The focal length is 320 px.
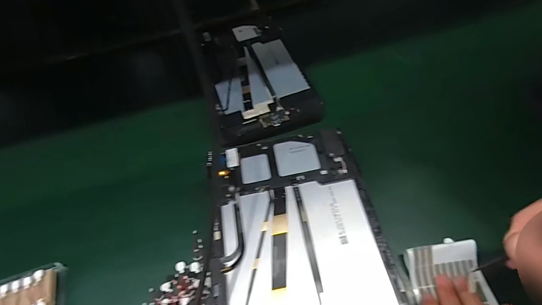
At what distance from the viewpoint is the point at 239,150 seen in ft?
1.12

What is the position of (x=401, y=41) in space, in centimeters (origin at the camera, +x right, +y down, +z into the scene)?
(25.8, -22.1, 62.5)

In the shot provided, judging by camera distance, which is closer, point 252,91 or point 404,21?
point 252,91

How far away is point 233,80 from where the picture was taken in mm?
496

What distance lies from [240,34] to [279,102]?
18.5 cm

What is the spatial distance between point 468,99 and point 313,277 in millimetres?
446

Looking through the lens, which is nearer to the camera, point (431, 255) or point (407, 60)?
point (431, 255)

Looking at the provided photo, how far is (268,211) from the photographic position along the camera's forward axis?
29.8 centimetres

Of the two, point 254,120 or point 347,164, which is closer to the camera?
point 347,164

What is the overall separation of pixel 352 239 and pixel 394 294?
52 mm

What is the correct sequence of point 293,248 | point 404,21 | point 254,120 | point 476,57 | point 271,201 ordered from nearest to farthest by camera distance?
point 293,248
point 271,201
point 254,120
point 476,57
point 404,21

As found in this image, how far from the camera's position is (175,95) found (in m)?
0.76

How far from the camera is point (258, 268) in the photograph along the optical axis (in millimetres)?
272

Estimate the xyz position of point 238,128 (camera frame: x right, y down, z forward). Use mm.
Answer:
(-46, -34, 437)

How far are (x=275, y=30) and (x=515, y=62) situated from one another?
1.198ft

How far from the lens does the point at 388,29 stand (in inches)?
25.08

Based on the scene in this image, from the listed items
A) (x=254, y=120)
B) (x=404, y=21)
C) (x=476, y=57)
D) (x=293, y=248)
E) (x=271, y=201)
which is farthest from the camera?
(x=404, y=21)

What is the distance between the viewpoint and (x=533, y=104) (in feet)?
1.43

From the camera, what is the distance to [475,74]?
0.51 meters

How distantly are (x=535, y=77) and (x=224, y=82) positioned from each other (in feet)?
1.43

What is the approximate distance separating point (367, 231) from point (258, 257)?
9.9 centimetres

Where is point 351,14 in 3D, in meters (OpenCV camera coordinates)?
(0.168, -0.289, 0.663)

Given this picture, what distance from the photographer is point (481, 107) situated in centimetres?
51.1
